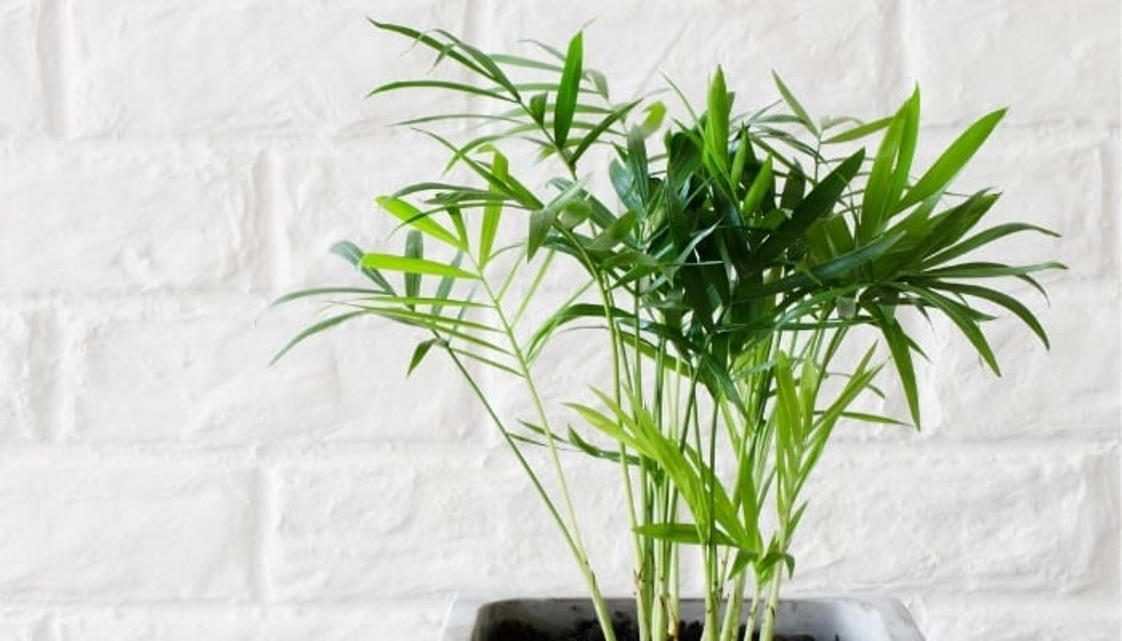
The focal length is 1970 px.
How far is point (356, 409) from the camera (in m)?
1.091
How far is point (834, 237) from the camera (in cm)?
83.4
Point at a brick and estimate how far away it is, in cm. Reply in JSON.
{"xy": [242, 388], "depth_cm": 109.5}
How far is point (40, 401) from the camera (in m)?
1.103
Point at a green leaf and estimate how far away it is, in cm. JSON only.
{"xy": [888, 172], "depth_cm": 81.6}
